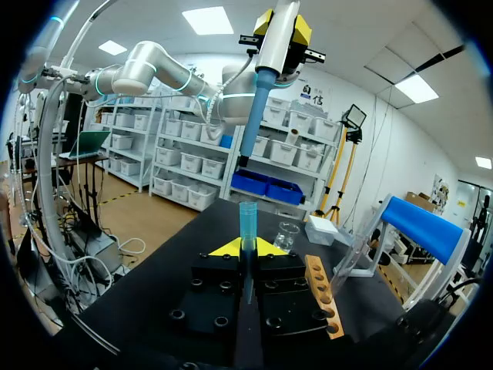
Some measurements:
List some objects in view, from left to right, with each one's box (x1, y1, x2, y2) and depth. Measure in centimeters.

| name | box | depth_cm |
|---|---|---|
| white storage bin | [112, 133, 133, 150] | 218.7 |
| white storage bin | [115, 113, 135, 128] | 205.0 |
| white storage bin | [120, 159, 140, 176] | 226.8 |
| white storage bin | [156, 148, 181, 166] | 201.8 |
| white storage bin | [165, 118, 183, 136] | 201.1 |
| white storage bin | [172, 178, 196, 202] | 201.6 |
| white storage bin | [180, 153, 203, 173] | 203.9 |
| white storage bin | [181, 121, 202, 141] | 194.0 |
| white storage bin | [188, 184, 217, 210] | 198.3 |
| white storage bin | [200, 125, 223, 146] | 189.6 |
| white storage bin | [202, 157, 226, 179] | 204.3 |
| blue storage bin | [231, 170, 270, 195] | 188.5 |
| white storage bin | [253, 136, 269, 156] | 187.7 |
| blue storage bin | [266, 178, 303, 205] | 182.6 |
| white storage bin | [270, 140, 298, 166] | 175.4 |
| glass beaker | [273, 221, 300, 253] | 43.8 |
| white storage bin | [289, 110, 313, 133] | 176.9 |
| white storage bin | [314, 117, 340, 141] | 170.7 |

